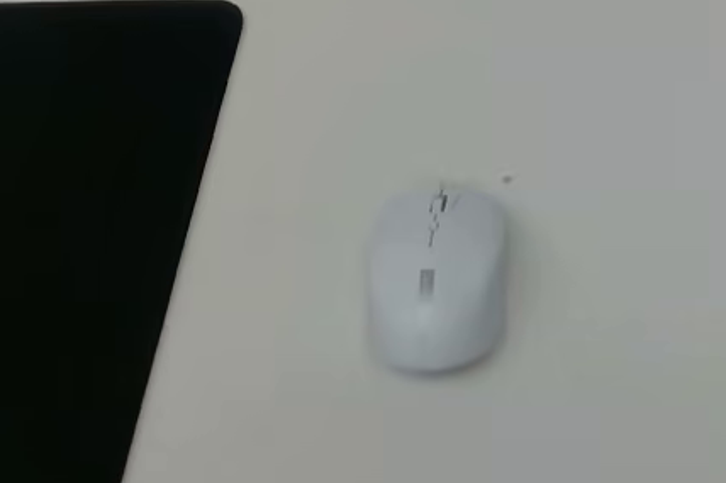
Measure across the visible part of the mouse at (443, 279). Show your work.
Actual span ~ 5.7 cm
Endpoints: (368, 279), (504, 279)
Span in the image = 504 - 368 = 136 px
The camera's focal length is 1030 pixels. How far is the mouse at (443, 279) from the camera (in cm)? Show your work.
Depth = focal length * actual span / span in the image = 1030 * 5.7 / 136 = 43.2 cm
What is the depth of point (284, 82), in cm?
53.0
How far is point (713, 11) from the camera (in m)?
0.545
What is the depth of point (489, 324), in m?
0.433
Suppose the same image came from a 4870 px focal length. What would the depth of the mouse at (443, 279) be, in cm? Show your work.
Depth = focal length * actual span / span in the image = 4870 * 5.7 / 136 = 204.1 cm
